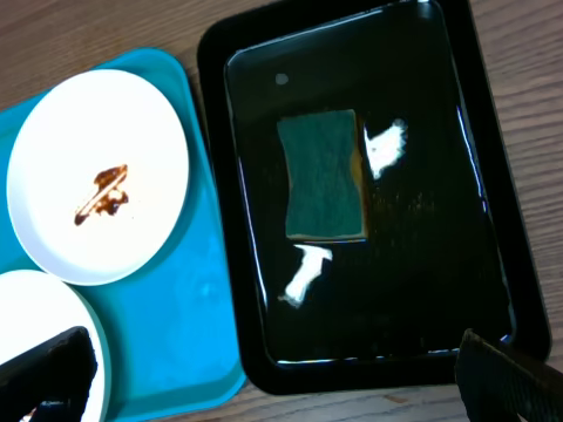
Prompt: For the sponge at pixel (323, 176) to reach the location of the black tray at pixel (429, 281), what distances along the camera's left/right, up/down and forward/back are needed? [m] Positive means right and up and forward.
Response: 0.073, -0.073, -0.007

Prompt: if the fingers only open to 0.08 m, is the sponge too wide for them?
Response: No.

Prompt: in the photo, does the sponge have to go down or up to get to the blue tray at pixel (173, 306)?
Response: down

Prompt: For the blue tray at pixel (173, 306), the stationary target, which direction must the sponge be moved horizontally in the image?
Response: left

